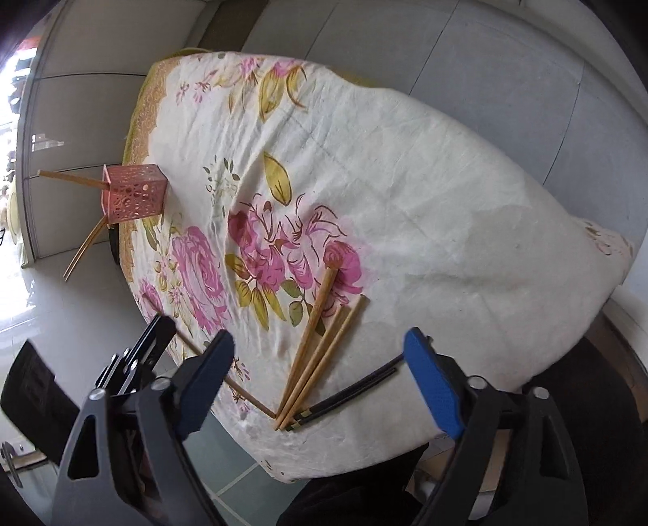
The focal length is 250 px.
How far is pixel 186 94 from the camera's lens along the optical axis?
258 mm

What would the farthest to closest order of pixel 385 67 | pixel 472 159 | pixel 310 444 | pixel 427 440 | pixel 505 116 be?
pixel 385 67 → pixel 505 116 → pixel 310 444 → pixel 427 440 → pixel 472 159

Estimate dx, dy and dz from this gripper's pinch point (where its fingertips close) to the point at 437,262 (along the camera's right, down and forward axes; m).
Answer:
(0.070, -0.040, 0.010)

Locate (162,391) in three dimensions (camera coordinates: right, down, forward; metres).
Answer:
(-0.052, 0.041, 0.063)

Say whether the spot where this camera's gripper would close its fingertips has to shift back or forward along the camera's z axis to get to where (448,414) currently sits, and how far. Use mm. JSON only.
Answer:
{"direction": "back", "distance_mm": 67}

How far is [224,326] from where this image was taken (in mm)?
305

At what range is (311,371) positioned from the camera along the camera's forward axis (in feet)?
0.730

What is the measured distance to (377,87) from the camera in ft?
0.436

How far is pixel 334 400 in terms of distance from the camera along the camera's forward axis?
0.215 m

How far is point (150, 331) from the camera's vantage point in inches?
5.94

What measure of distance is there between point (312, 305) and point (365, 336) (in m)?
0.052

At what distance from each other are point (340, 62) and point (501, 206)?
0.542 metres

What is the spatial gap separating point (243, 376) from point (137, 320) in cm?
71.2

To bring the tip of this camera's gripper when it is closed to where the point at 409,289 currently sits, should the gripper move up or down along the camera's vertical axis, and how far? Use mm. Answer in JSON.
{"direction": "up", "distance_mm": 22}

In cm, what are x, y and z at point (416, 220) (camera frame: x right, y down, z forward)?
(5.9, -2.9, 14.1)

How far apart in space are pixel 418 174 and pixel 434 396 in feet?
0.391

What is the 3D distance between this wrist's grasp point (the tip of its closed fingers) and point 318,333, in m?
0.084

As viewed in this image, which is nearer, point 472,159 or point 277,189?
point 472,159

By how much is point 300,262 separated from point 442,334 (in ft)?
0.405

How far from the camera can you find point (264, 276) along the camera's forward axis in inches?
9.25

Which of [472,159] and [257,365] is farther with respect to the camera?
[257,365]

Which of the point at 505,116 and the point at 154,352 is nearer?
the point at 154,352

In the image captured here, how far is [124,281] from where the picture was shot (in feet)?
2.705

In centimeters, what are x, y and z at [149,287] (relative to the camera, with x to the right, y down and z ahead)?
(-38.4, 4.6, 46.7)

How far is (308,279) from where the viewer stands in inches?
8.06

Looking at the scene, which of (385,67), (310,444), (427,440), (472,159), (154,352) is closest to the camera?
(472,159)

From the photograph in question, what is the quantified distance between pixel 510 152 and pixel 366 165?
0.364 metres
